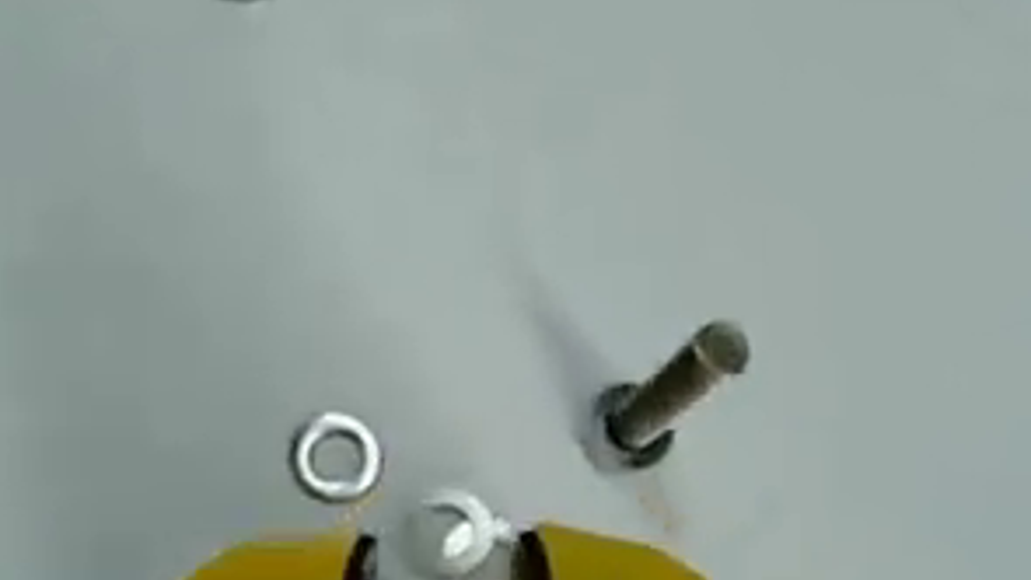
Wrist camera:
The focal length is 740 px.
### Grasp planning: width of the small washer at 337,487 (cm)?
1.9 centimeters

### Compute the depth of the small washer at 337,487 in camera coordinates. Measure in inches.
5.7 inches

